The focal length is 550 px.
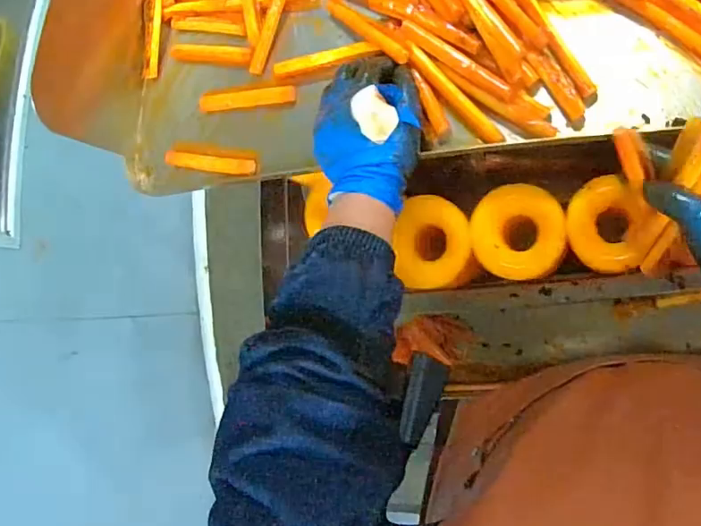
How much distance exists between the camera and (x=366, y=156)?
1.451 feet

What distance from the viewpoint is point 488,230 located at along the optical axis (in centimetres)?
48.4

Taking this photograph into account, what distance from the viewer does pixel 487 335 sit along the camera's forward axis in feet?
2.198

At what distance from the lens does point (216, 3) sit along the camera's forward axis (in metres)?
0.594

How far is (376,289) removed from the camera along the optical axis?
378 mm

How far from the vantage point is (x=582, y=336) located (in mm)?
626

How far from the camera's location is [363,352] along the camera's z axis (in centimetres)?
34.5

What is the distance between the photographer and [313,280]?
37.3 centimetres
